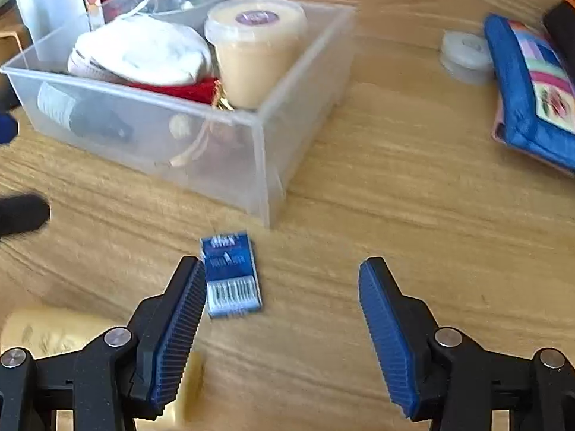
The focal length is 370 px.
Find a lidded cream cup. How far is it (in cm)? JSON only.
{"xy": [256, 49], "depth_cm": 21.6}
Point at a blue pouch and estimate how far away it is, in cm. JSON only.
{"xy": [552, 96], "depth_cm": 20.4}
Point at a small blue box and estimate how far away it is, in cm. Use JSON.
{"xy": [230, 276], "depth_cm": 18.3}
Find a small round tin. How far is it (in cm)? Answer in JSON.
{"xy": [464, 49], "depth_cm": 32.0}
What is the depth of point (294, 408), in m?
0.14
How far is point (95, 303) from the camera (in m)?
0.18
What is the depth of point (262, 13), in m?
0.23
